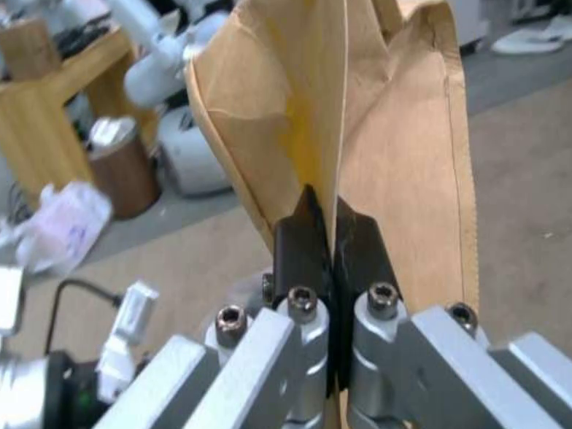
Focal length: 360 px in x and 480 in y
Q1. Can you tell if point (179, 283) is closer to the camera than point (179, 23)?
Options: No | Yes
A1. Yes

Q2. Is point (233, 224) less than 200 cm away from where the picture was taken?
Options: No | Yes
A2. Yes

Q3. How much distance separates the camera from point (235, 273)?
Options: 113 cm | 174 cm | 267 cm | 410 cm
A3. 113 cm

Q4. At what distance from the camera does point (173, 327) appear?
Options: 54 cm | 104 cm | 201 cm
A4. 104 cm

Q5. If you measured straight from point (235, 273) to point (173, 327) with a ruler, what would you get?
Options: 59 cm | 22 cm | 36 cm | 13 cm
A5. 22 cm

